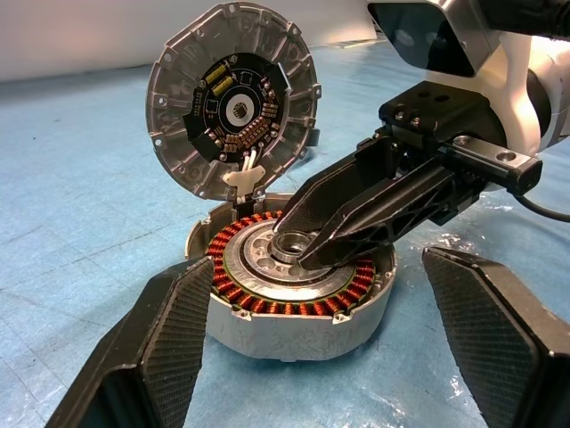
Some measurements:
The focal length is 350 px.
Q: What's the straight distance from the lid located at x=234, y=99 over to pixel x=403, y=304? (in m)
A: 0.13 m
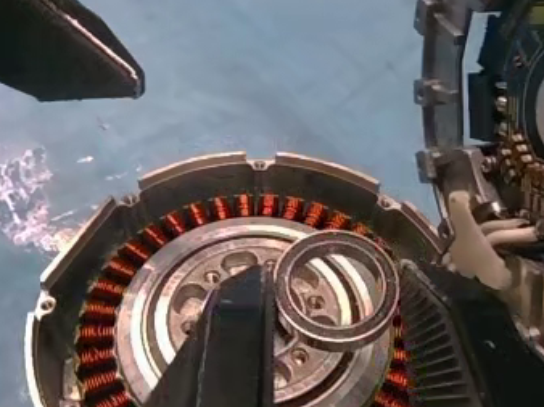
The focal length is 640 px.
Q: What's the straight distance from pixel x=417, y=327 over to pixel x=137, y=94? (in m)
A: 0.08 m
